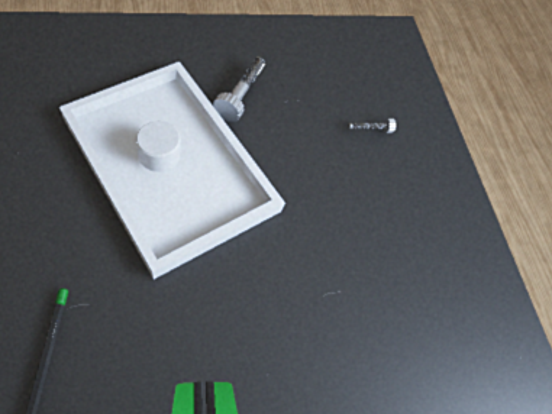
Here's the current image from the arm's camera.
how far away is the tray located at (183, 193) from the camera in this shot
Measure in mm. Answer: The tray located at (183, 193) sits about 380 millimetres away.
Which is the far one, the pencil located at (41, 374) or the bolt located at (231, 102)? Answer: It would be the bolt.
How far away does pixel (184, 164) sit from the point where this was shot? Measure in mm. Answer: Approximately 394 millimetres.
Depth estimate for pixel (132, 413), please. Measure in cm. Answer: I'd estimate 29.4 centimetres.
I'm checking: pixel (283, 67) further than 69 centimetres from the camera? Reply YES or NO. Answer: NO.
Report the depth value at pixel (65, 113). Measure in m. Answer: The depth is 0.377 metres.
